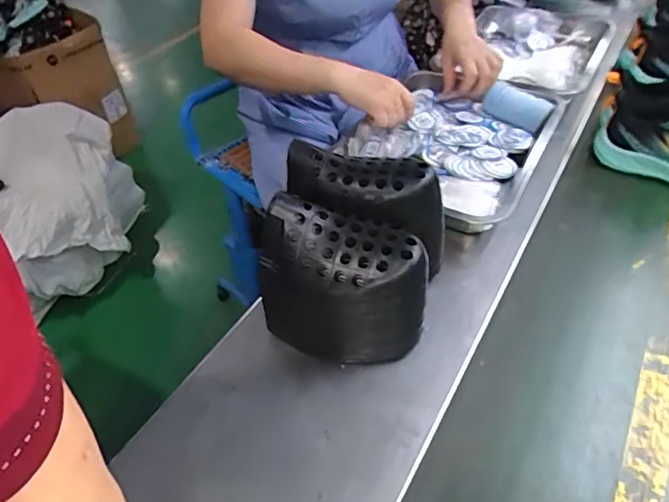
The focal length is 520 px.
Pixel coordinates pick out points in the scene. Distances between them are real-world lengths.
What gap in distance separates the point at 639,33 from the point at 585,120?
23.2 cm

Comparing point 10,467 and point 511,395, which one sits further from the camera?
point 511,395

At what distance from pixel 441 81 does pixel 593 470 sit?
25.45 inches

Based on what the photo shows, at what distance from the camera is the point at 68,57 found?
1719 mm

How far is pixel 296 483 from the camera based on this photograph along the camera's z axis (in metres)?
0.446

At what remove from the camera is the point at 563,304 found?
607 mm

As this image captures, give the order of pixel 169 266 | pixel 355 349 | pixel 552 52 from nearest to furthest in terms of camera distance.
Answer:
pixel 355 349, pixel 552 52, pixel 169 266

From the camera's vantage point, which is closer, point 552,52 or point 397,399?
point 397,399

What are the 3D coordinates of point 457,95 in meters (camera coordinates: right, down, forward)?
(0.193, -0.245, 0.818)

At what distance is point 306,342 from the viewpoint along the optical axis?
0.529 meters

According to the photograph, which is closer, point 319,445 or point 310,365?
point 319,445

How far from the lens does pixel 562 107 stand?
79.1 centimetres

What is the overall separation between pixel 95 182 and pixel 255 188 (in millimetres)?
631

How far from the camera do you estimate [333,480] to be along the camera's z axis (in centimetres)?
44.4

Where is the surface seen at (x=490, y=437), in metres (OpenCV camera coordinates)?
(0.151, 0.180, 0.501)

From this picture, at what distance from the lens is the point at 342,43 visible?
0.906m

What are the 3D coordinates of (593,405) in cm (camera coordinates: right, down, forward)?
(25.8, 15.4, 51.8)

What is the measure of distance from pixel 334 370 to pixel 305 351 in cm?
3.7

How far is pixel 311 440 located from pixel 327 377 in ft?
0.225

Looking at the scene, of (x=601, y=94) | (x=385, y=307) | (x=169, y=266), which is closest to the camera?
(x=385, y=307)

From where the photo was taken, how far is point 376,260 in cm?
46.4

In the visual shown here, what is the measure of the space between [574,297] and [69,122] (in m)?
1.318

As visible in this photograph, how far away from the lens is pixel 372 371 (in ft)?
1.710
